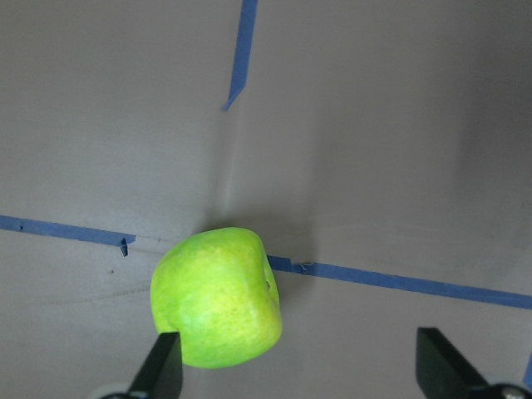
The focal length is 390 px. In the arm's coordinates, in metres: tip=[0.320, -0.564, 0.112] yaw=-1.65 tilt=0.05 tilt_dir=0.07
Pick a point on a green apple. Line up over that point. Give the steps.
Green apple: at (214, 294)
Spot straight below the gripper: (286, 271)
Offset right in the picture: about -0.040 m
Offset up in the picture: about 0.003 m
Picture right, in the arm's axes = (cos(yaw), sin(yaw)) = (cos(-1.65), sin(-1.65)) = (-0.079, -0.997)
Picture up, in the arm's axes = (-sin(yaw), cos(yaw)) = (0.997, -0.079)
Move = offset right * picture right + offset up * picture up = -0.040 * (-0.079, -0.997) + 0.003 * (0.997, -0.079) = (0.006, 0.040) m
Target = tip + move = (0.320, -0.564) + (0.006, 0.040) = (0.326, -0.524) m
Length of the move = sqrt(0.006^2 + 0.040^2) = 0.040 m
Already lined up (within 0.02 m)? 0.040 >= 0.02, so no
